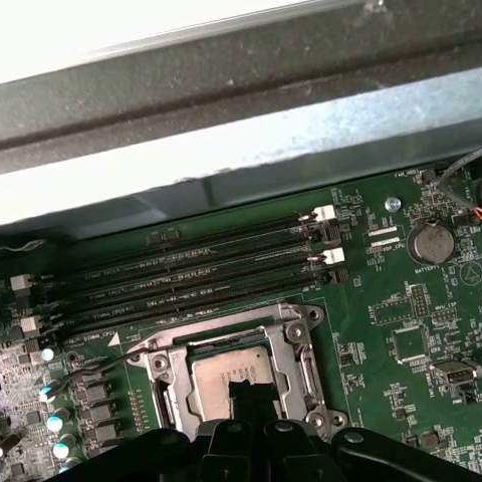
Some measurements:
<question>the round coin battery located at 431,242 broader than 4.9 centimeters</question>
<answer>No</answer>
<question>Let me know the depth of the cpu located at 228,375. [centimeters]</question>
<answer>Approx. 19.5 centimeters</answer>
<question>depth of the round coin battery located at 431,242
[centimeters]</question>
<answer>Approx. 19.8 centimeters</answer>
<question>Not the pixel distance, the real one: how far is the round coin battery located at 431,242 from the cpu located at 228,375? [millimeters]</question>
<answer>Approx. 121 millimeters</answer>
